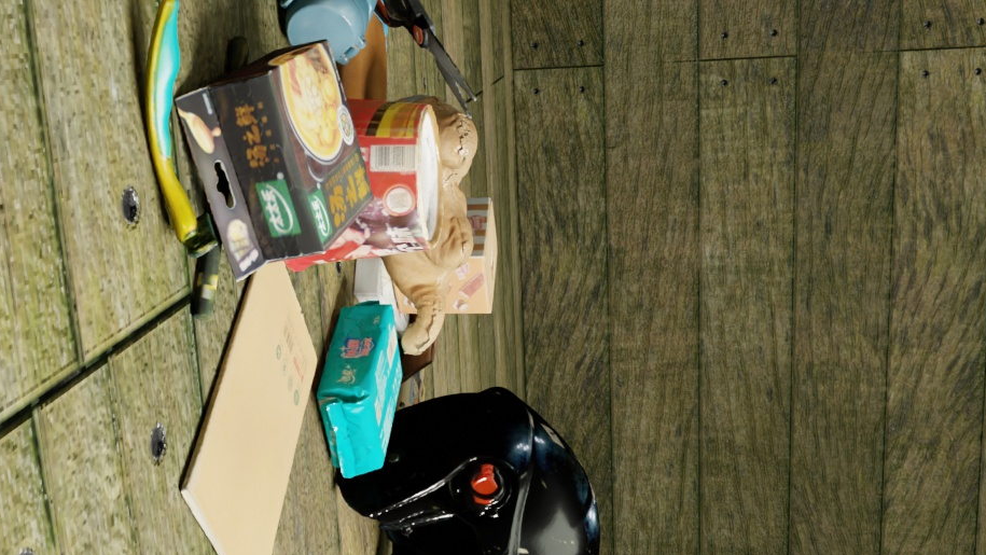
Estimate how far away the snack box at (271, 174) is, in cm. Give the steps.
Opposite edges: (249, 64), (313, 255)
Actual span ~ 12.3 cm
Apparent span = sqrt((313 - 249)**2 + (255 - 64)**2) = 201 px
Focal length ~ 990 px
Depth = focal length * actual span / apparent span = 990 * 12.3 / 201 = 60.6 cm
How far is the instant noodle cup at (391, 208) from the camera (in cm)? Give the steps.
Opposite edges: (361, 100), (361, 258)
Actual span ~ 11.8 cm
Apparent span = 258 - 100 = 158 px
Depth = focal length * actual span / apparent span = 990 * 11.8 / 158 = 73.9 cm
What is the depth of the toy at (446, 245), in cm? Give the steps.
Opposite edges: (463, 113), (405, 354)
Actual span ~ 22.0 cm
Apparent span = sqrt((463 - 405)**2 + (354 - 113)**2) = 248 px
Depth = focal length * actual span / apparent span = 990 * 22.0 / 248 = 87.8 cm
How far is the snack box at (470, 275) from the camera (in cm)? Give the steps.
Opposite edges: (468, 198), (468, 314)
Actual span ~ 11.6 cm
Apparent span = 314 - 198 = 116 px
Depth = focal length * actual span / apparent span = 990 * 11.6 / 116 = 99.0 cm
